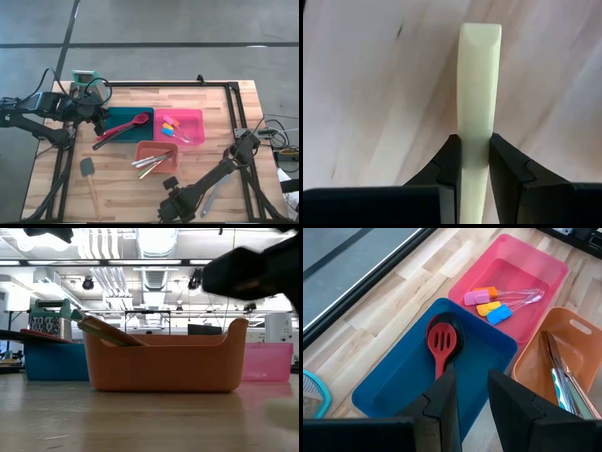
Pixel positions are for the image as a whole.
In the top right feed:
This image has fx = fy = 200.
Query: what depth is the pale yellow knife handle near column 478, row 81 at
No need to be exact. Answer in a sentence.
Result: Measured from the camera, the pale yellow knife handle near column 478, row 81 is 75 mm away.
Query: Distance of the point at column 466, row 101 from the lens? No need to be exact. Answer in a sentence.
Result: In this image, the depth of the point at column 466, row 101 is roughly 79 mm.
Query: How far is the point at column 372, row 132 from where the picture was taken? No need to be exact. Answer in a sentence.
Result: The camera's distance to the point at column 372, row 132 comes out to 115 mm.
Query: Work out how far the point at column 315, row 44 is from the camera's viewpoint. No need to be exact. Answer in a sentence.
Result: The distance from the camera to the point at column 315, row 44 is 97 mm.
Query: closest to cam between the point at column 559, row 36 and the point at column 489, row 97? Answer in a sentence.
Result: The nearer to the camera, of the point at column 559, row 36 and the point at column 489, row 97, is the point at column 489, row 97.
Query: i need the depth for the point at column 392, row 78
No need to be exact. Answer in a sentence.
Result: The camera is separated from the point at column 392, row 78 by 106 mm.
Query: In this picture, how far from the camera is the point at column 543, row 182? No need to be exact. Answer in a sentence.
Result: The camera is separated from the point at column 543, row 182 by 60 mm.
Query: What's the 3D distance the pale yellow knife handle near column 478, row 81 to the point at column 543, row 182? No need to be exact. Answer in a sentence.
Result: The real-world distance between the pale yellow knife handle near column 478, row 81 and the point at column 543, row 182 is approximately 40 mm.
